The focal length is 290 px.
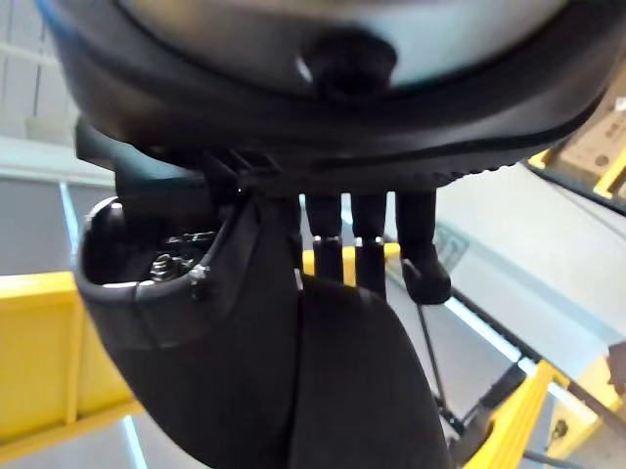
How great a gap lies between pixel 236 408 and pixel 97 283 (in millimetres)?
37

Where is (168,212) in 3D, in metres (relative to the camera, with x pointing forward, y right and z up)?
(0.063, -0.032, 0.006)

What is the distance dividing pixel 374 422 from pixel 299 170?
2.49 inches

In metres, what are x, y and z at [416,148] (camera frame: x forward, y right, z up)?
(0.062, 0.020, 0.019)

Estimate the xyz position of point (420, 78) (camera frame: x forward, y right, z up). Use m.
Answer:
(0.053, 0.018, 0.029)

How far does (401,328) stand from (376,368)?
18 millimetres

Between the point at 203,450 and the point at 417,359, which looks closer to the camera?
the point at 203,450

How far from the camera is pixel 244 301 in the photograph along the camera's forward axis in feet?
0.20

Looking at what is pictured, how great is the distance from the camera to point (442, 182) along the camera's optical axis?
0.08 meters

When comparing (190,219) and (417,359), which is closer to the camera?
(190,219)

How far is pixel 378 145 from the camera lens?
6.1 cm

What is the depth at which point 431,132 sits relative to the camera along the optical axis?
0.194ft

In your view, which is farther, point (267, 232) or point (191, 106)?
point (267, 232)

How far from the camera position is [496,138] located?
64 mm

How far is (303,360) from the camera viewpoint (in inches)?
2.68

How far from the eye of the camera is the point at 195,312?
0.05 metres

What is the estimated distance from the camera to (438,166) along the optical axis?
2.75 inches

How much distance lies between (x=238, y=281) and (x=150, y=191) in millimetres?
27

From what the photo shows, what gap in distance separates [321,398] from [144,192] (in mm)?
59

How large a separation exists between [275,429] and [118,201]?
0.06m

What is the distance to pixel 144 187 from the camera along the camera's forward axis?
0.06m
